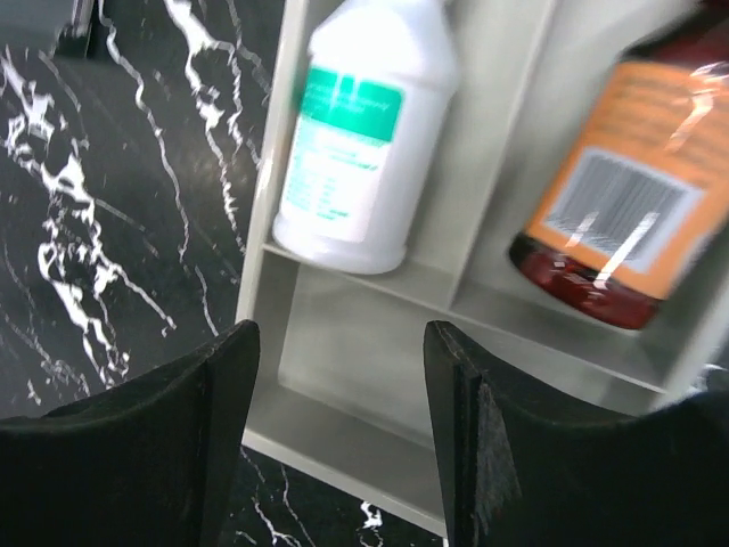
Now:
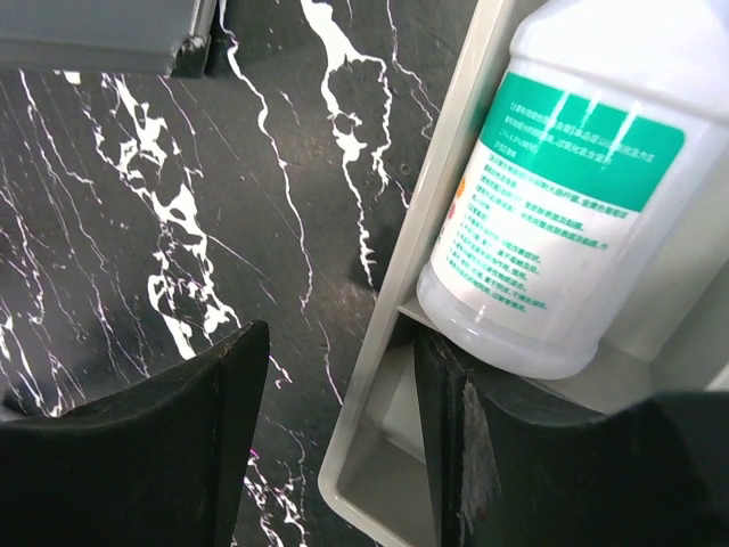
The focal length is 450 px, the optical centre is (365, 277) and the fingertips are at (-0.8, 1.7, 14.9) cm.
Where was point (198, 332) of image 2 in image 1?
[88, 294]
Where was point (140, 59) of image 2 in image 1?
[24, 36]
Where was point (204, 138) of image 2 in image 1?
[89, 112]
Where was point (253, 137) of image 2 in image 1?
[132, 111]
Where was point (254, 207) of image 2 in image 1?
[135, 172]
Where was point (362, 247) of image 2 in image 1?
[226, 198]
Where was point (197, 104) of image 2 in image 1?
[81, 82]
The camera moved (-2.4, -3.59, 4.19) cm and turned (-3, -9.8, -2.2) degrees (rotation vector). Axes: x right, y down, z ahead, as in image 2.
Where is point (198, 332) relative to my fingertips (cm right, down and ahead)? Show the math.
Match in image 1: (88, 294)
Lens distortion: small
Without the rotation = (88, 294) rotated by (3, 9.8, 2.2) degrees = (185, 262)
Parallax in y = 262 - 332 = -70 px
Pixels from centre = 262 - 277 = -15 px
Depth = (focal length * move down - pixels from centre * move ahead) / parallax = (450 * (-3.59) - (-15) * 4.19) / (-70) = (-1615.5 - (-62.85)) / (-70) = -1552.65 / (-70) = 22.2 cm
Right of the camera = (x - centre x) * depth / focal length = (198 - 365) * 22.2 / 450 = -8.2 cm
Down from the camera = (y - centre y) * depth / focal length = (332 - 277) * 22.2 / 450 = 2.7 cm
From the fingertips = (right, down, depth) - fingertips = (-8.2, 2.7, 22.2) - (-0.8, 1.7, 14.9) = (-7.4, 1.0, 7.3) cm
Is that point where the fingertips would close? no
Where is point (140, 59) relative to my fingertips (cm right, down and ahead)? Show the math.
Match in image 1: (24, 36)
Lens distortion: small
Without the rotation = (24, 36) rotated by (3, 9.8, 2.2) degrees = (133, 21)
Parallax in y = 21 - 59 = -38 px
Pixels from centre = 21 - 277 = -256 px
Depth = (focal length * move down - pixels from centre * move ahead) / parallax = (450 * (-3.59) - (-256) * 4.19) / (-38) = (-1615.5 - (-1072.64)) / (-38) = -542.86 / (-38) = 14.3 cm
Right of the camera = (x - centre x) * depth / focal length = (140 - 365) * 14.3 / 450 = -7.2 cm
Down from the camera = (y - centre y) * depth / focal length = (59 - 277) * 14.3 / 450 = -6.9 cm
From the fingertips = (right, down, depth) - fingertips = (-7.2, -6.9, 14.3) - (-0.8, 1.7, 14.9) = (-6.4, -8.6, -0.6) cm
Is that point where the fingertips would close? no
